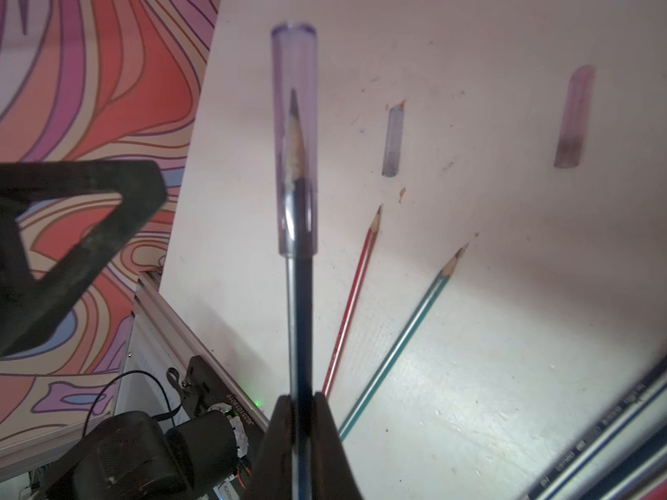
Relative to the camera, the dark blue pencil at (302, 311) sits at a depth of 77 mm.
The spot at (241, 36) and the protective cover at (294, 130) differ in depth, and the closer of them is the protective cover at (294, 130).
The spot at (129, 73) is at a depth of 368 mm.
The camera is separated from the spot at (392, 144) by 226 mm.
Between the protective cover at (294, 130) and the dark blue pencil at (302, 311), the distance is 44 mm.
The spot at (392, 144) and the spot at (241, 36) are 261 mm apart.
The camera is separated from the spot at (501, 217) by 185 mm.
